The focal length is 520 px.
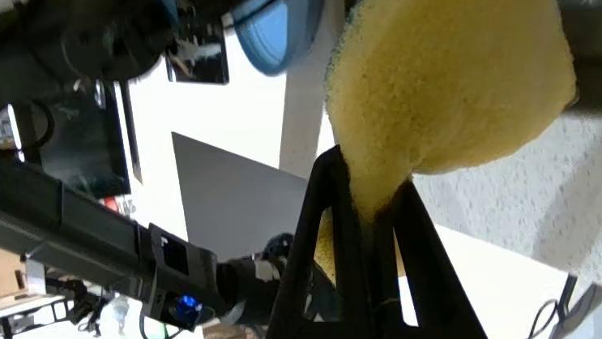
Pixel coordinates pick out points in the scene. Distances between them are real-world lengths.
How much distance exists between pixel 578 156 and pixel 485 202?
82mm

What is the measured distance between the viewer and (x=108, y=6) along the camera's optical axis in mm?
331

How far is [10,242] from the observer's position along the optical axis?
445 millimetres

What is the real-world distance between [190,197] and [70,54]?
0.972 metres

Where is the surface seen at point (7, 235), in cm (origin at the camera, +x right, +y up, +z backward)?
(-24.7, -5.6, -44.1)

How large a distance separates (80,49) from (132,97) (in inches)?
42.53

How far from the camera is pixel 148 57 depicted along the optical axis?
34.4 cm

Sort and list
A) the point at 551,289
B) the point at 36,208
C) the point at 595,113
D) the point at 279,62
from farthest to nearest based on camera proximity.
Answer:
1. the point at 551,289
2. the point at 279,62
3. the point at 36,208
4. the point at 595,113

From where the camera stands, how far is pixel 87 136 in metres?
1.384

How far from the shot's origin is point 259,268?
2.194 ft

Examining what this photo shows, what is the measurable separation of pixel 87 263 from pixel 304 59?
0.292 m

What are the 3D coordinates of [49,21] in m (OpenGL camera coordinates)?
(-0.165, 0.097, -0.348)

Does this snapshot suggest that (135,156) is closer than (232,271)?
No

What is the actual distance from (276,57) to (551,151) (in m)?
0.328

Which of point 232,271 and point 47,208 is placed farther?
point 232,271

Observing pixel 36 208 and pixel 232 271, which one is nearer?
pixel 36 208

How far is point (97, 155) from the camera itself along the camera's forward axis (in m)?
1.421

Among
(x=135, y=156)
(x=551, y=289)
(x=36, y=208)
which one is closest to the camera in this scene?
(x=36, y=208)

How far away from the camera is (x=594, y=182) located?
29.6cm

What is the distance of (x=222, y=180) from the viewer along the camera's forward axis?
1330 mm

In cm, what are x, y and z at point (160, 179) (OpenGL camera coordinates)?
(-36.4, -2.5, -135.7)

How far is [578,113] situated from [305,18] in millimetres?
282

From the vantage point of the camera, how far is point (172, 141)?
1235 mm
